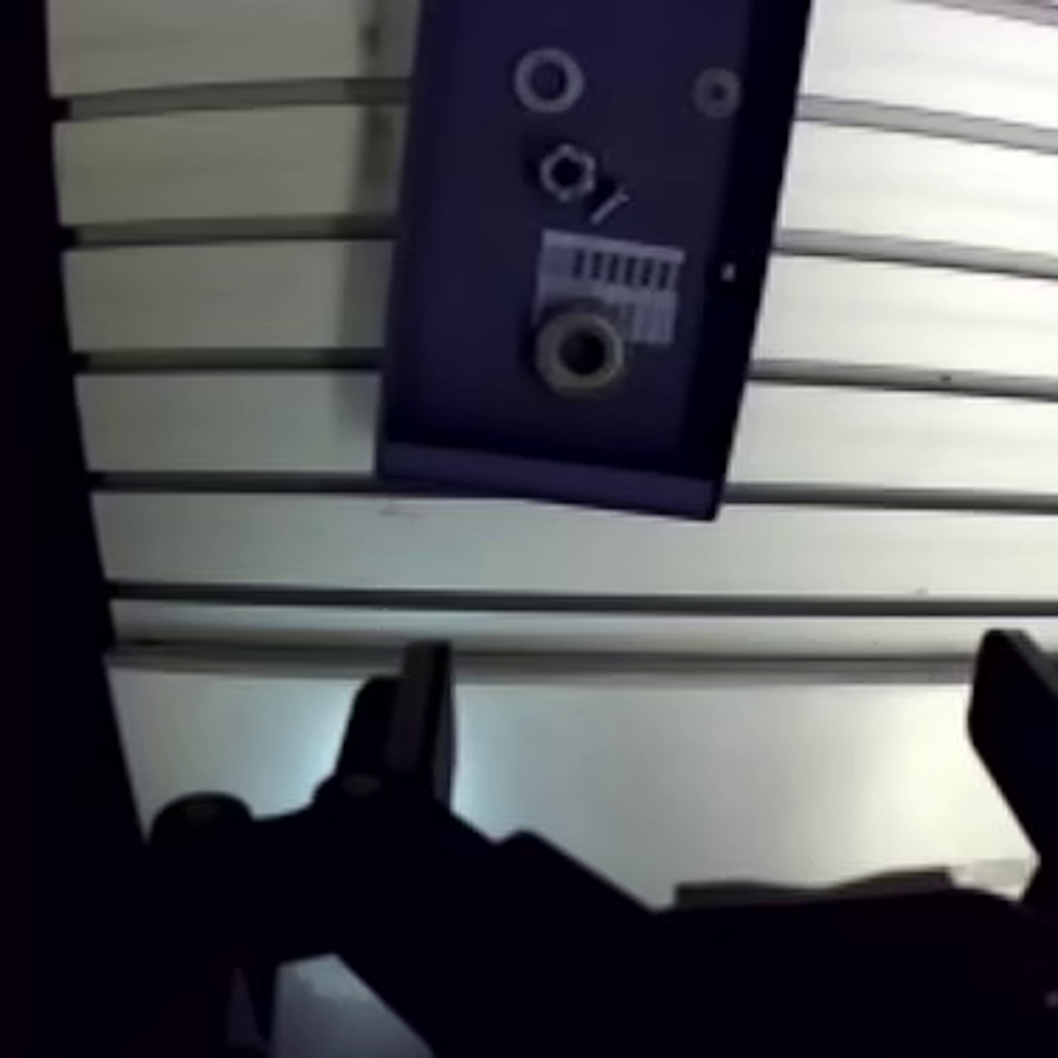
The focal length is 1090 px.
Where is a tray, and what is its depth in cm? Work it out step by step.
Location: (468, 313)
Edges: (401, 223), (768, 262)
Size in the image = sqrt((768 - 401)^2 + (262 - 223)^2) = 369 px
Actual size: about 12.6 cm
Distance = focal length * actual size / size in the image = 1090 * 12.6 / 369 = 37.2 cm
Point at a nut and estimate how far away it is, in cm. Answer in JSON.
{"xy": [569, 167], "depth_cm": 35.5}
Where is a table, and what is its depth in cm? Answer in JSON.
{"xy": [890, 536], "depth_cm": 42.7}
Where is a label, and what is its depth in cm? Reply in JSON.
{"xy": [617, 277], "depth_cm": 37.5}
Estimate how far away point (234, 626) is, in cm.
44.4
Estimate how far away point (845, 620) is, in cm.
44.4
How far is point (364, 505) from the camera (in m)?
0.42
